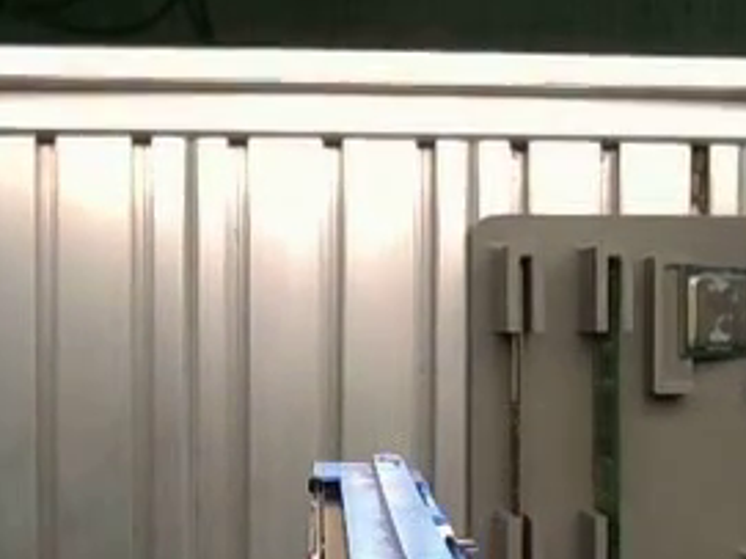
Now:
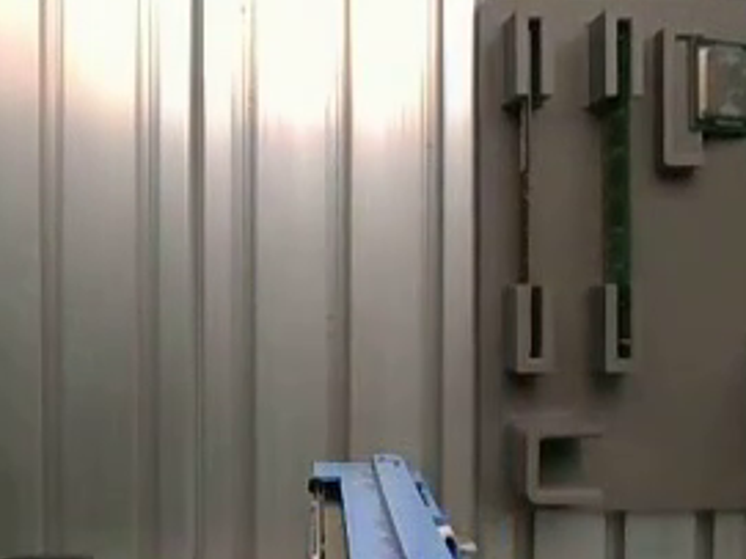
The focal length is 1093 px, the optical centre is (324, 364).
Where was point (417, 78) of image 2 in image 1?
[409, 303]
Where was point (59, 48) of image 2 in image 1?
[53, 274]
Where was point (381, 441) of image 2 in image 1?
out of view
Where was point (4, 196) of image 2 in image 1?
[0, 423]
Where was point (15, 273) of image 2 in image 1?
[11, 499]
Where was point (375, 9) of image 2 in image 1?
[368, 234]
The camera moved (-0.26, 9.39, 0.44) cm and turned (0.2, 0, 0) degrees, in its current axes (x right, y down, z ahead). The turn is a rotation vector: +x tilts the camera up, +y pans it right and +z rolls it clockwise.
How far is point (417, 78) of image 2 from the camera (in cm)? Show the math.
In image 1: (409, 303)
Lens distortion: small
Without the rotation = (409, 303) rotated by (-0.2, 0, 0) degrees = (409, 307)
Parallax in y = 307 - 78 = 229 px
Pixels from centre = 307 - 364 = -57 px
Depth = (focal length * move down - pixels from centre * move ahead) / parallax = (1093 * 9.39 - (-57) * 0.44) / 229 = (10263.27 - (-25.08)) / 229 = 10288.35 / 229 = 44.9 cm
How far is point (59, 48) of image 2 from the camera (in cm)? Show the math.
In image 1: (53, 274)
Lens distortion: small
Without the rotation = (53, 274) rotated by (-0.2, 0, 0) degrees = (53, 278)
Parallax in y = 278 - 48 = 230 px
Pixels from centre = 278 - 364 = -86 px
Depth = (focal length * move down - pixels from centre * move ahead) / parallax = (1093 * 9.39 - (-86) * 0.44) / 230 = (10263.27 - (-37.84)) / 230 = 10301.11 / 230 = 44.8 cm
